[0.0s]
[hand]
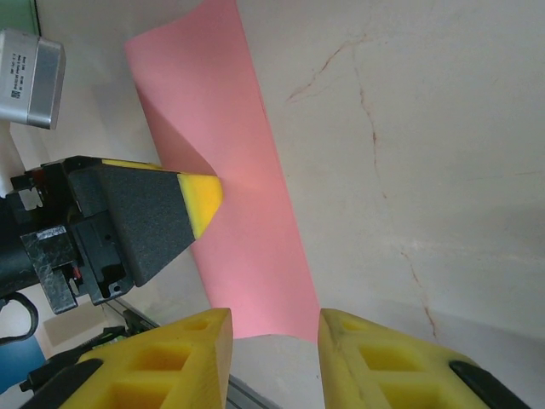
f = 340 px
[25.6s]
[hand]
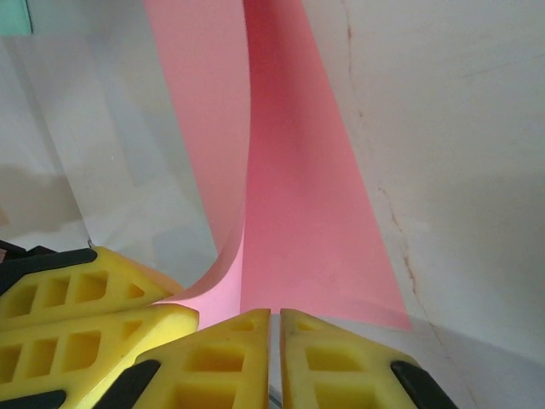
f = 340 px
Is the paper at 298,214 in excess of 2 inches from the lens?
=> Yes
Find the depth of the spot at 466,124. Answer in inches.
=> Approx. 3.2 inches
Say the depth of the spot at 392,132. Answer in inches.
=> Approx. 3.8 inches
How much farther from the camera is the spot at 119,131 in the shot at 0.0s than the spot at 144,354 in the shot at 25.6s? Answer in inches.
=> 9.6 inches
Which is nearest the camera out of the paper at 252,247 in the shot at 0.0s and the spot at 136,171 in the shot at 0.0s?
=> The spot at 136,171 in the shot at 0.0s
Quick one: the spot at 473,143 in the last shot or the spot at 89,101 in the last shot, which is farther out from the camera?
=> The spot at 89,101 in the last shot
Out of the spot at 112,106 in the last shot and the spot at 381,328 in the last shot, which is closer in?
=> The spot at 381,328 in the last shot
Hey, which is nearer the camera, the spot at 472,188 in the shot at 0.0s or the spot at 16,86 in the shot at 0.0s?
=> The spot at 472,188 in the shot at 0.0s
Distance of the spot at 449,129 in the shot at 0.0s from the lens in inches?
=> Approx. 4.1 inches
